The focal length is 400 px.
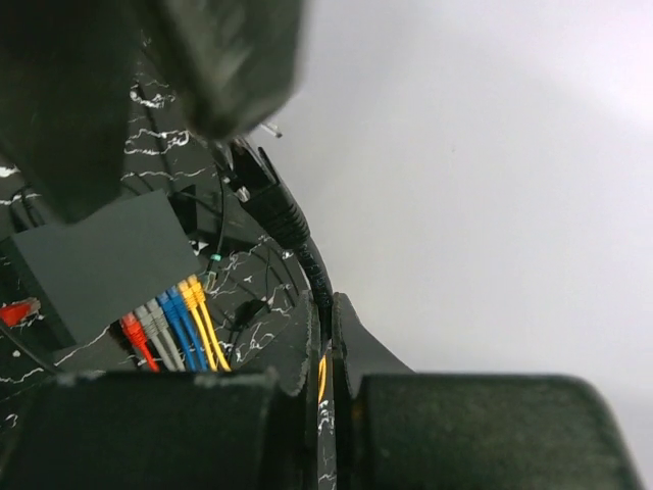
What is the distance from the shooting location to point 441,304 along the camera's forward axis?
58.4 cm

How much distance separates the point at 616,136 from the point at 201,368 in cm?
53.2

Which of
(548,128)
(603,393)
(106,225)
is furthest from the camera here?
(603,393)

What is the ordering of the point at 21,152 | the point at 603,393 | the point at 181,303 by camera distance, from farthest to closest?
1. the point at 603,393
2. the point at 181,303
3. the point at 21,152

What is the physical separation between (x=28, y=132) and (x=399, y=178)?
0.52 m

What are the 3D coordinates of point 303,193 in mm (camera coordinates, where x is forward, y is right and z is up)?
(638, -43, 89)

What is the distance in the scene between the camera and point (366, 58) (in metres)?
0.54

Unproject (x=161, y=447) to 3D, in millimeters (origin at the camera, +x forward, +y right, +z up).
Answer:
(30, -13, -15)

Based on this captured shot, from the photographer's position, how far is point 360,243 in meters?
0.61

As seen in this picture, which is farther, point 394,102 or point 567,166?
point 394,102

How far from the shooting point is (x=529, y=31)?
0.45 metres

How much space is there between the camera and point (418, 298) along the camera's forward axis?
23.50 inches

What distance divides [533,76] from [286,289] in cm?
43.4

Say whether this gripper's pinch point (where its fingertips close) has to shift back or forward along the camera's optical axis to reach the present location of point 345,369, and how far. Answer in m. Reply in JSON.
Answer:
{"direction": "back", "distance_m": 0.070}

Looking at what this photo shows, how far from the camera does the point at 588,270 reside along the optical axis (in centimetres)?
48.8

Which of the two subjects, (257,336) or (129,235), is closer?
(129,235)

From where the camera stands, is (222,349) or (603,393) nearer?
(222,349)

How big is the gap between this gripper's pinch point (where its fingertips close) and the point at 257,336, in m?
0.41

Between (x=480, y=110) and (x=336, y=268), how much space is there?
0.31m

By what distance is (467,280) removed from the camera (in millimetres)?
557

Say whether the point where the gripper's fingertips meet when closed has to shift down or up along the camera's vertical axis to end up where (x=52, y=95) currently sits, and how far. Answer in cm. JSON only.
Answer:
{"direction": "up", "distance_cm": 4.9}

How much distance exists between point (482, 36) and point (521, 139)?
13.2 cm

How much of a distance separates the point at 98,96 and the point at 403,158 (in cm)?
50.2

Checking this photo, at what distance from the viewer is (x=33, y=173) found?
0.248ft

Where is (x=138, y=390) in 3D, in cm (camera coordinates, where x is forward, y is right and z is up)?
(3.3, -1.6, -1.2)

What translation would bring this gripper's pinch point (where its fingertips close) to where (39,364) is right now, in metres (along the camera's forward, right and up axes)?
(0.170, -0.233, -0.074)

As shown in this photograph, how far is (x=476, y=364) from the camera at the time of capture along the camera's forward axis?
583 millimetres
